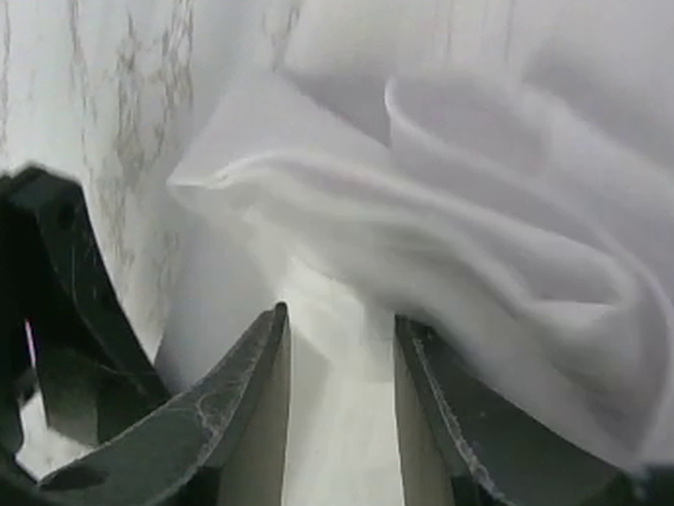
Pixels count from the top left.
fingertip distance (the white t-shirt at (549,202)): 50 mm.
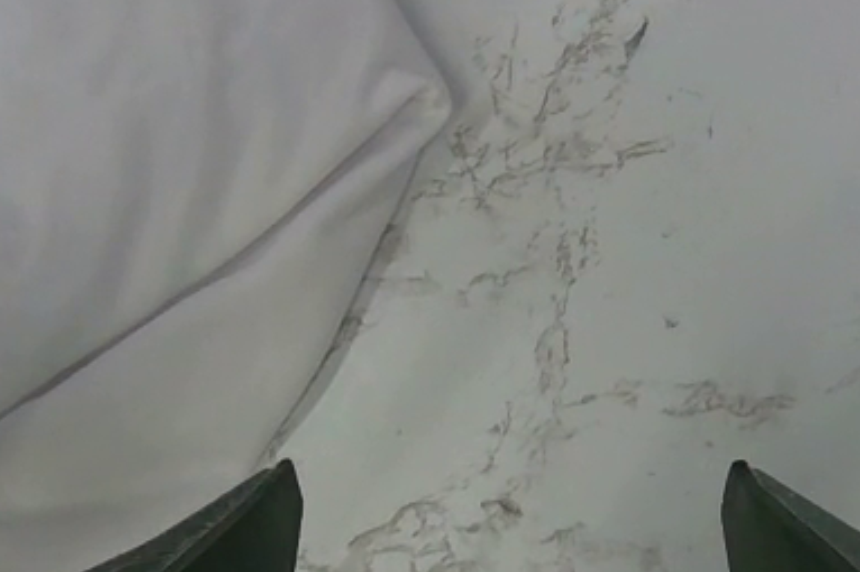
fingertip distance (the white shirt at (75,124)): 250 mm.
